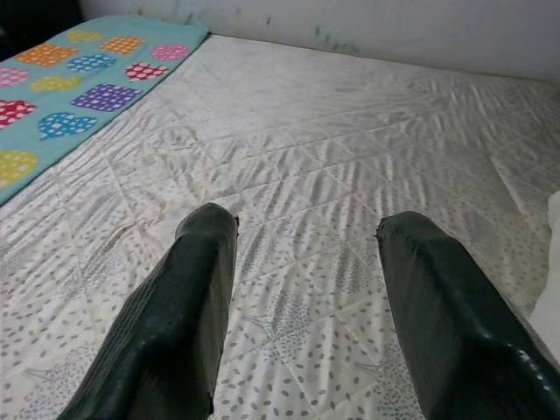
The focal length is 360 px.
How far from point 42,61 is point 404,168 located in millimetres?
1060

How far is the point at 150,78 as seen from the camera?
1.009 meters

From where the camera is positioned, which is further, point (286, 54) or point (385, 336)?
point (286, 54)

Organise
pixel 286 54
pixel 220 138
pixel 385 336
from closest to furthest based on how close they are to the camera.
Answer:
pixel 385 336 → pixel 220 138 → pixel 286 54

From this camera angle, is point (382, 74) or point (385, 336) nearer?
point (385, 336)

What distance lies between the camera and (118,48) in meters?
1.138

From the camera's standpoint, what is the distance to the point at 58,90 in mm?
925

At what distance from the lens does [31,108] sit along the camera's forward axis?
2.804 ft

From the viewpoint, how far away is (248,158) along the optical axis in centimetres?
75.2

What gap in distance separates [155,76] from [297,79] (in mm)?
412

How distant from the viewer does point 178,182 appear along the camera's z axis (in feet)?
2.241

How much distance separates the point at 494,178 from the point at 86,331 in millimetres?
804

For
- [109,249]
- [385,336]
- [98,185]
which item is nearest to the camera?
[385,336]

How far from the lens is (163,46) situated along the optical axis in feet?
3.856

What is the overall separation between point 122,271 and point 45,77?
29.79 inches

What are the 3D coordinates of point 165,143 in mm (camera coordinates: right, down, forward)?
(-251, -141, 780)

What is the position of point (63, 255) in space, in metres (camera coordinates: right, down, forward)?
(-0.332, 0.072, 0.544)

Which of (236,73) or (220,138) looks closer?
(220,138)

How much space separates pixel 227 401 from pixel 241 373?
3.4 centimetres

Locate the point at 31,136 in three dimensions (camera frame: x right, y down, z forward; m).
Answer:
(-0.542, -0.158, 0.773)

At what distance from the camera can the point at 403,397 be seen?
16.53 inches

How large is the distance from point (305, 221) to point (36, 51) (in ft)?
3.432

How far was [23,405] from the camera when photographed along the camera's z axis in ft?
1.289
